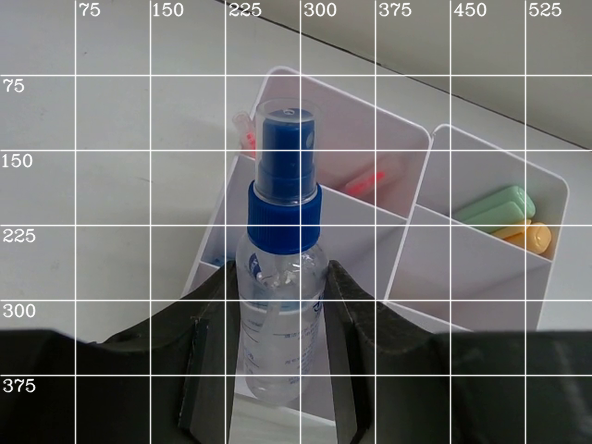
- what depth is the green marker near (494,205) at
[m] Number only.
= 0.230
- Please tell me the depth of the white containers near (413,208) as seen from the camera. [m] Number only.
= 0.195
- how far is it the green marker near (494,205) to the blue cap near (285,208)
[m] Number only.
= 0.183
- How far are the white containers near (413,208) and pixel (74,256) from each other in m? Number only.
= 0.214
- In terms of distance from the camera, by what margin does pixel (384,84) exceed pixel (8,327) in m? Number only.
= 0.240
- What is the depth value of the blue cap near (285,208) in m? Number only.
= 0.099
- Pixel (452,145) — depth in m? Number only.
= 0.211
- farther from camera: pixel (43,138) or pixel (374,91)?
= pixel (374,91)
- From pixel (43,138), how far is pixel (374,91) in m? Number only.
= 0.339
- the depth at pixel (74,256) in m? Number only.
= 0.233
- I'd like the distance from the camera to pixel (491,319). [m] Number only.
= 0.233
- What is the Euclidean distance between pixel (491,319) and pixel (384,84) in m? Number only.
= 0.317
